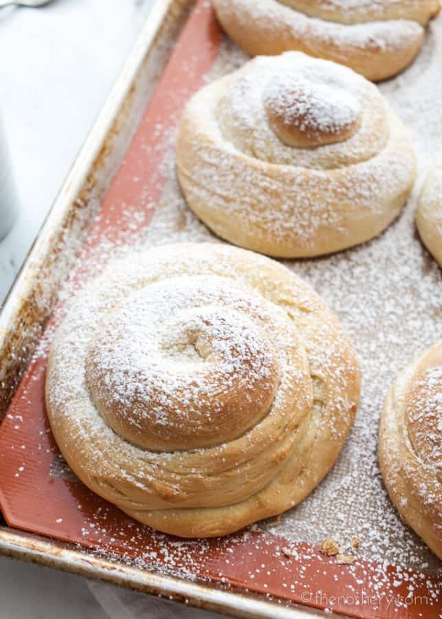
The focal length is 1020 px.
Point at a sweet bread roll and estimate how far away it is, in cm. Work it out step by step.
Position in the image: (200, 389)
Opposite edges: (49, 373), (357, 403)
Size in the image = sqrt((357 - 49)**2 + (403 - 373)**2) = 309 px
True size ~ 11.5 cm
Distance = focal length * true size / size in the image = 1020 * 11.5 / 309 = 38.0 cm
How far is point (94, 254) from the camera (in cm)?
45.1
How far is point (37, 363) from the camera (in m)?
0.415
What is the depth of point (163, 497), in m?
0.363
